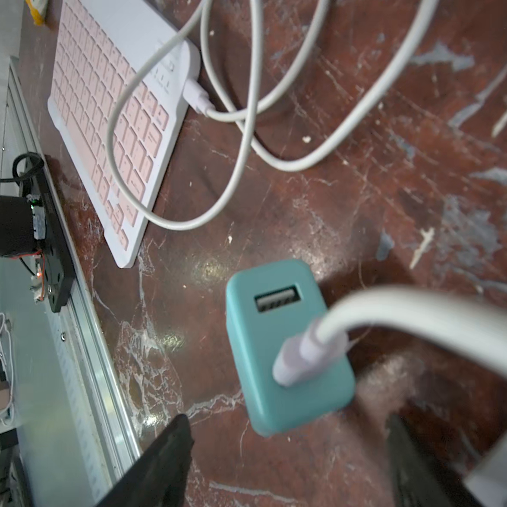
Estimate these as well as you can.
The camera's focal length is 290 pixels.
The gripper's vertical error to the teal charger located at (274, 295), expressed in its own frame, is 0.04 meters up.
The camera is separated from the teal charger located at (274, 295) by 0.08 meters.
